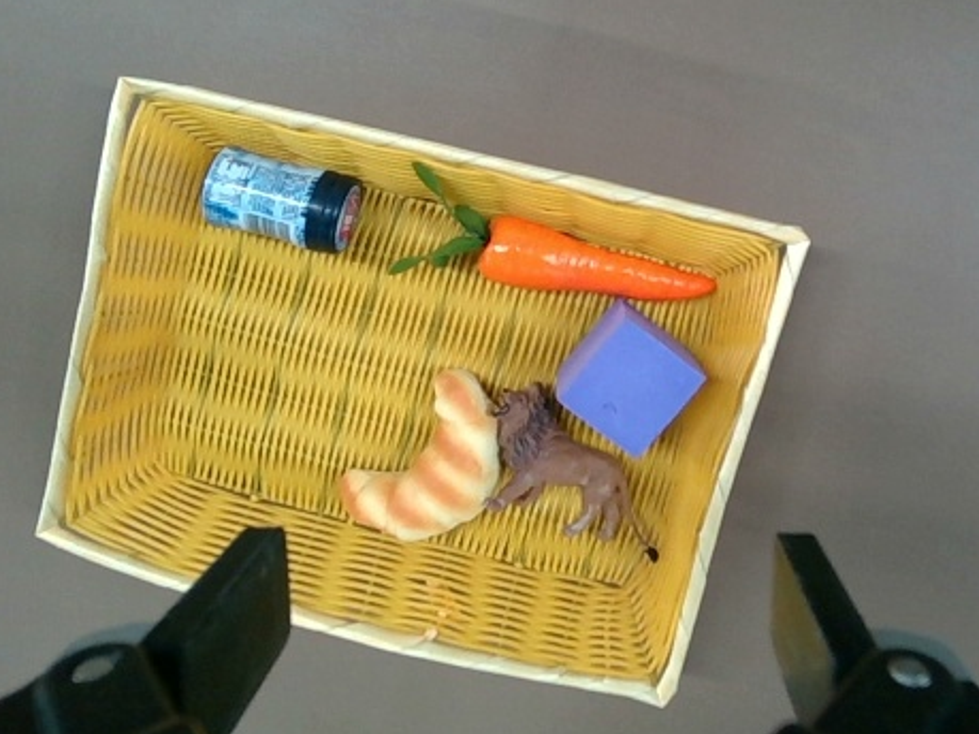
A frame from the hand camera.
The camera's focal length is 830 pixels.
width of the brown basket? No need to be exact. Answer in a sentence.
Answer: The span of the brown basket from edge to edge is 38 centimeters.
